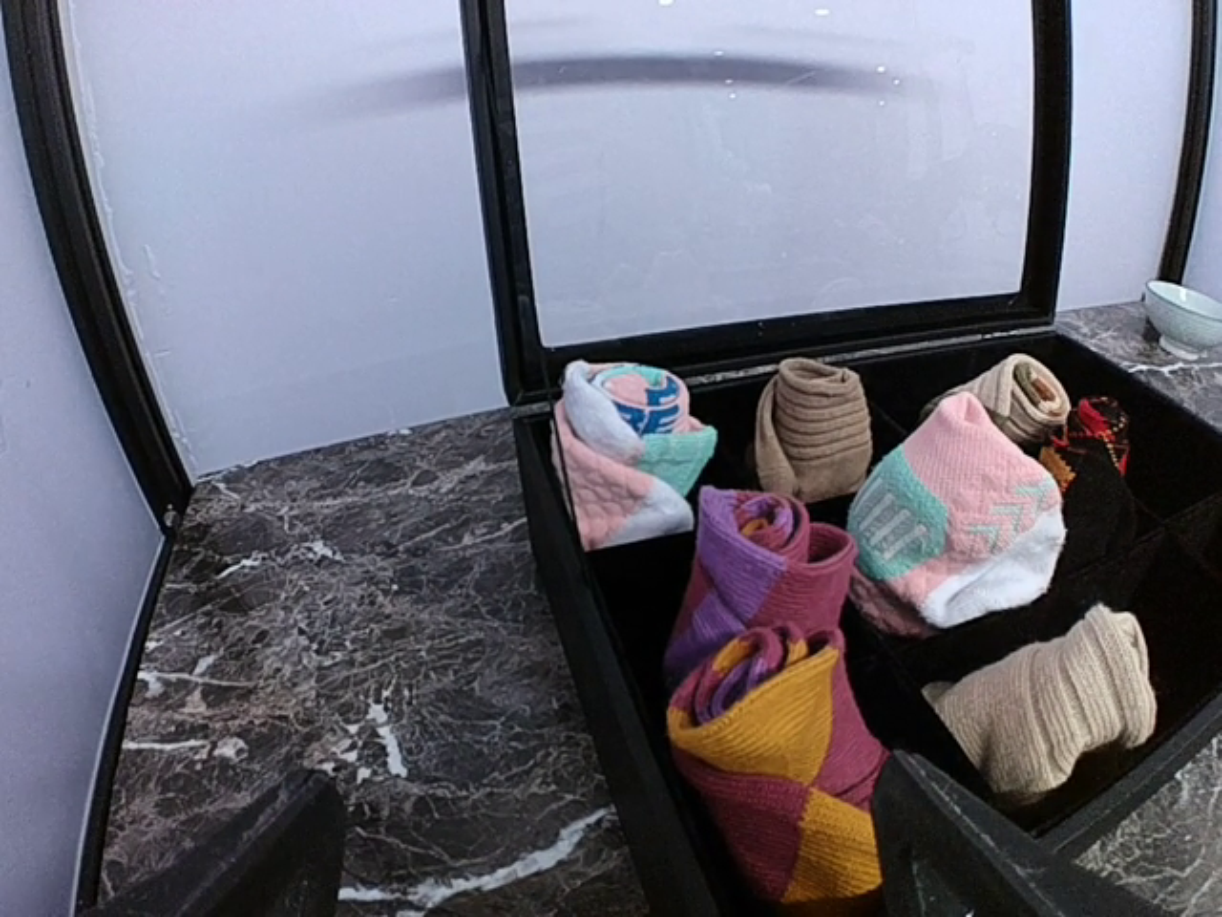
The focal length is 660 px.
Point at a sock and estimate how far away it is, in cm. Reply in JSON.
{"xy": [812, 415], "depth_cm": 26.9}
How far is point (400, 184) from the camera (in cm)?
39.0
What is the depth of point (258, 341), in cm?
41.5
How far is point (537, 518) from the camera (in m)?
0.258
